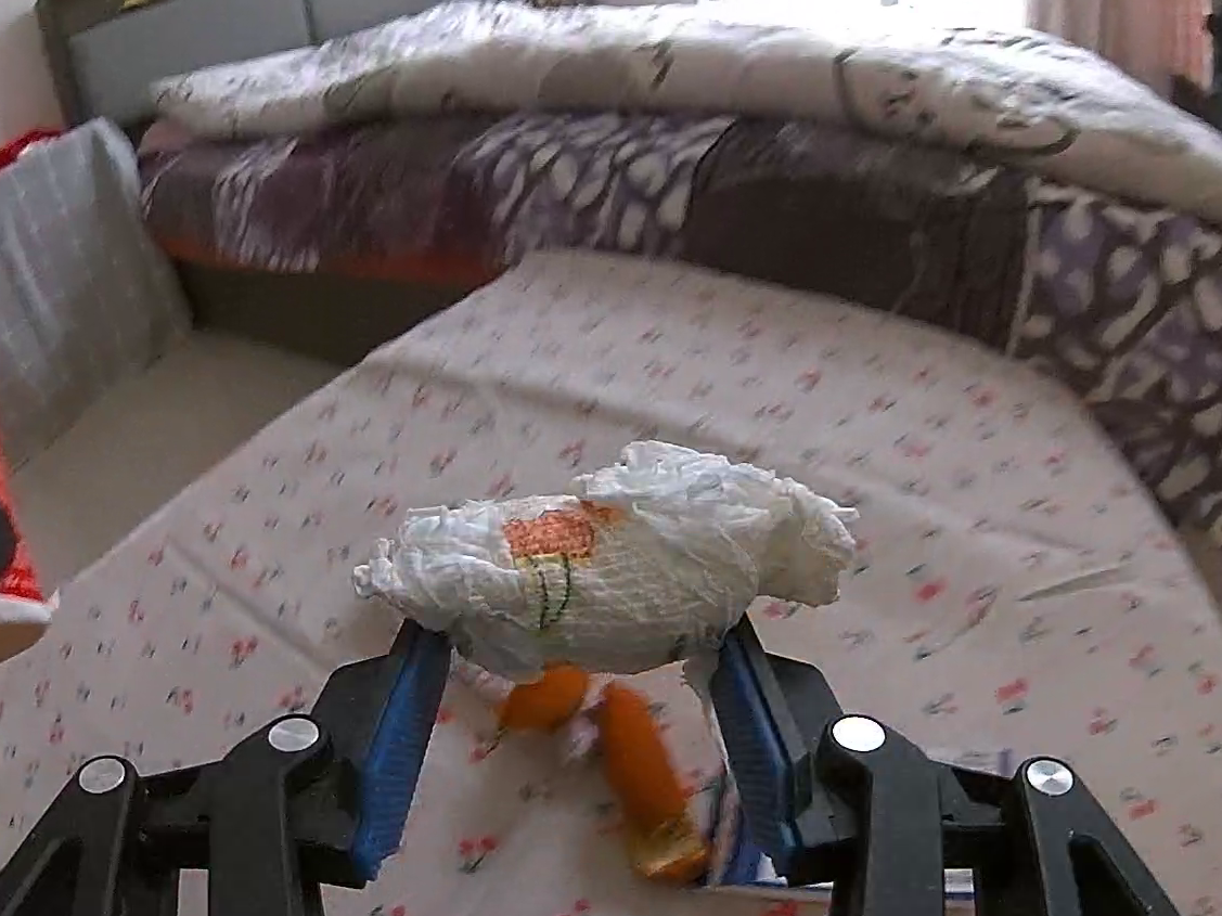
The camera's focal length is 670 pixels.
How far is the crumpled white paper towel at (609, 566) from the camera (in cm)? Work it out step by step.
True size ≈ 3.3 cm
Edges: (582, 475), (642, 672)
Apparent size = √((642 - 582)² + (672 - 475)²) = 206 px
Distance = focal length × true size / apparent size = 670 × 3.3 / 206 = 10.7 cm
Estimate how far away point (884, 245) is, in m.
0.42
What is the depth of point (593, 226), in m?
0.55
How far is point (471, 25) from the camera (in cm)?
151.5
